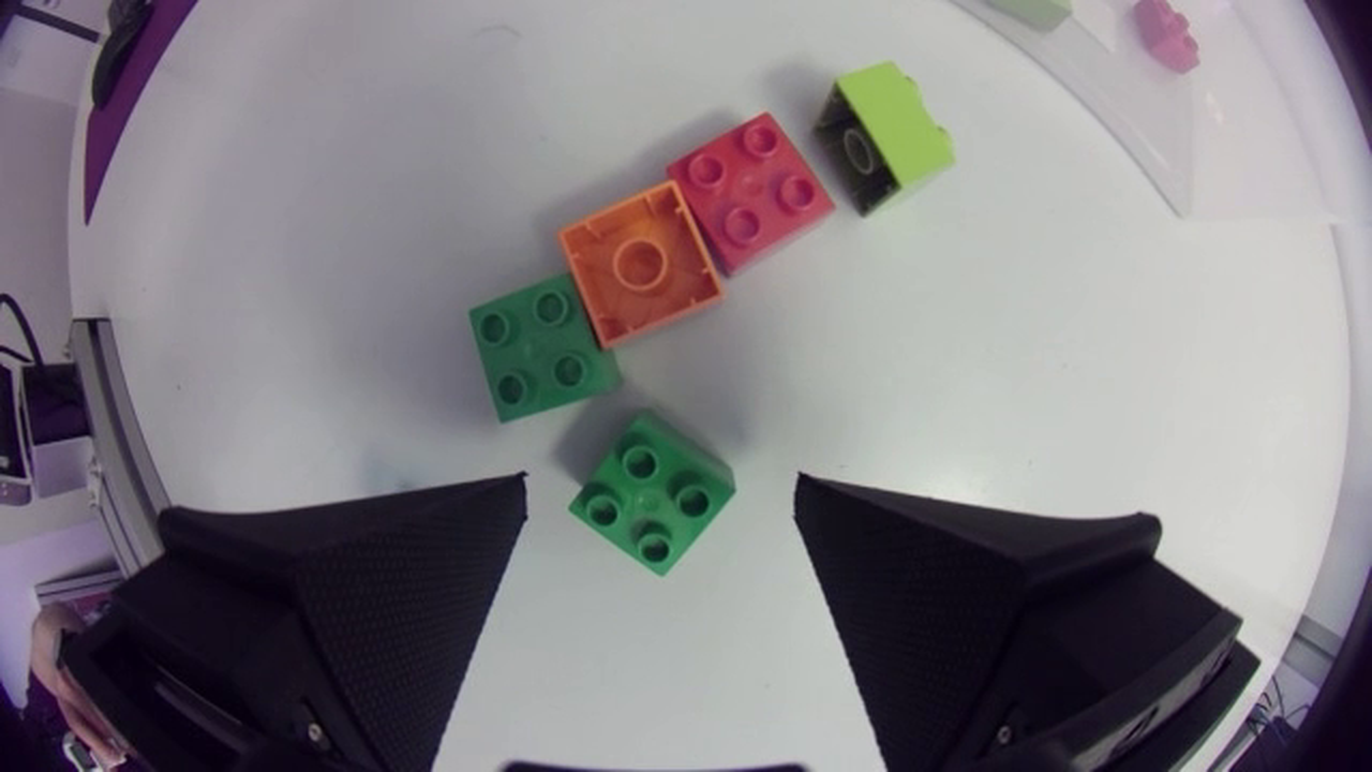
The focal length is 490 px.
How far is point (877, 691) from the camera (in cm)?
6.6
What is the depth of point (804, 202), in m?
0.11
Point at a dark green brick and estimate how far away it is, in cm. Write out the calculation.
Pixel: (650, 498)
Opposite edges: (605, 457), (704, 529)
Size in the image = √((704 − 605)² + (529 − 457)²) = 122 px
True size ≈ 3.1 cm
Distance = focal length × true size ÷ size in the image = 490 × 3.1 ÷ 122 = 12.5 cm
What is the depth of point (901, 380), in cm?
13.1
